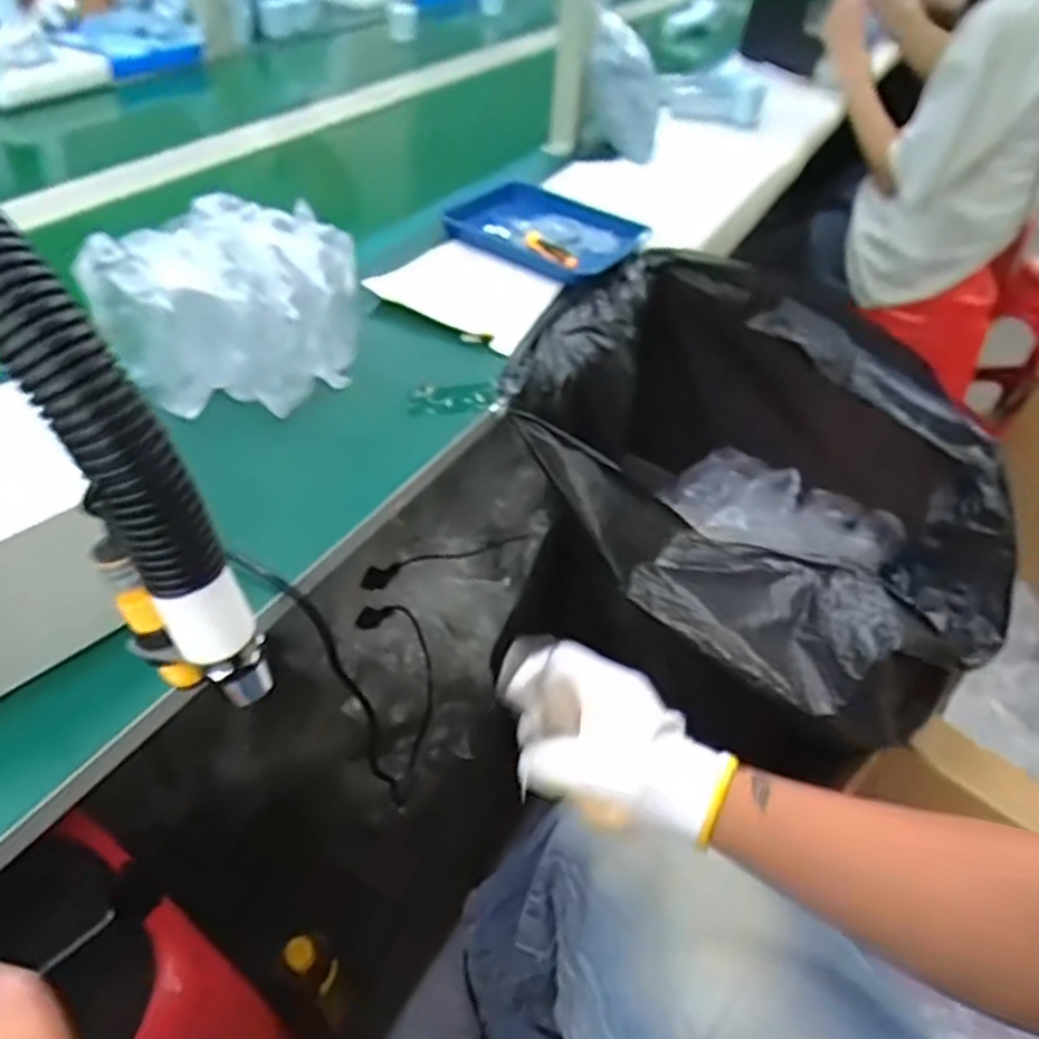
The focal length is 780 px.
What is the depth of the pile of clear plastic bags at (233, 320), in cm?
65.9
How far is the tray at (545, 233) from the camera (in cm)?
91.7
